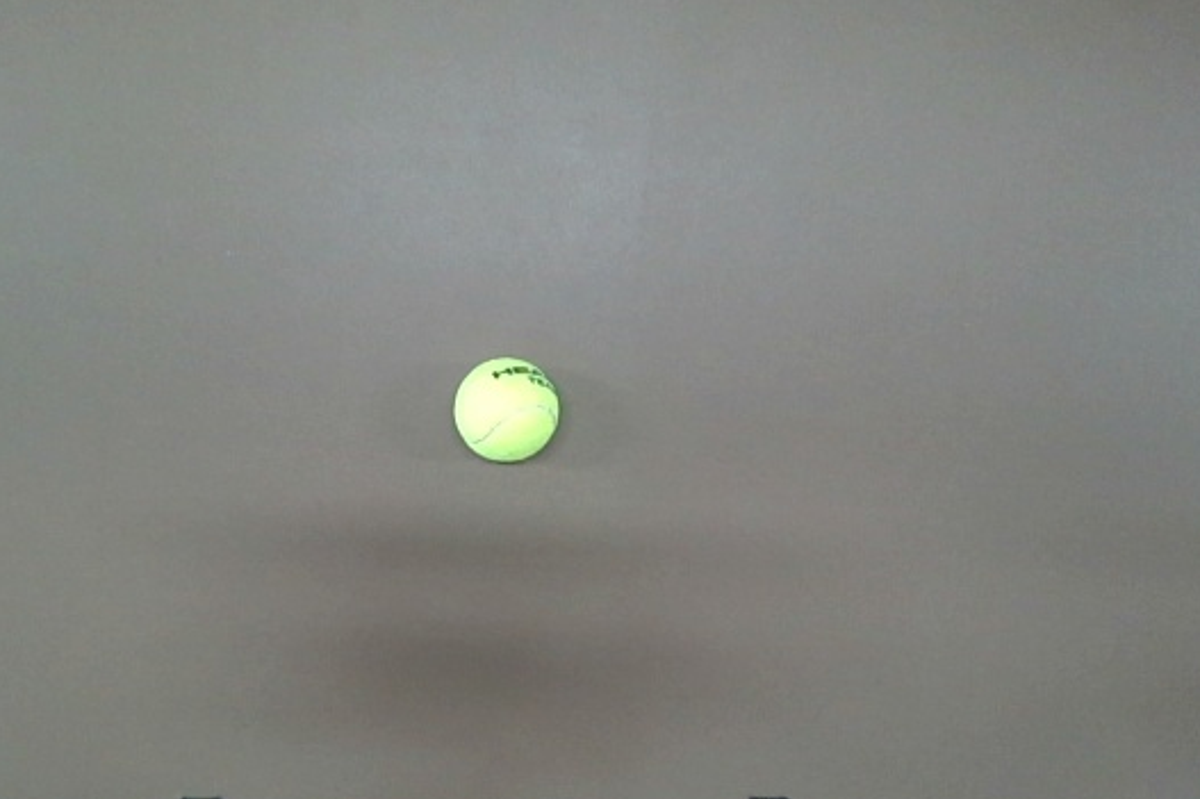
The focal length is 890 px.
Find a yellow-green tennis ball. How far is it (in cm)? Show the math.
Location: (504, 410)
Edge pixels: (454, 409), (559, 409)
Apparent size = 559 − 454 = 105 px
Actual size ≈ 6.5 cm
Distance = focal length × actual size ÷ apparent size = 890 × 6.5 ÷ 105 = 55.1 cm
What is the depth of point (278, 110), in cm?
56.0
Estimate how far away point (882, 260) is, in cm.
57.7
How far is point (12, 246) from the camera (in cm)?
57.5
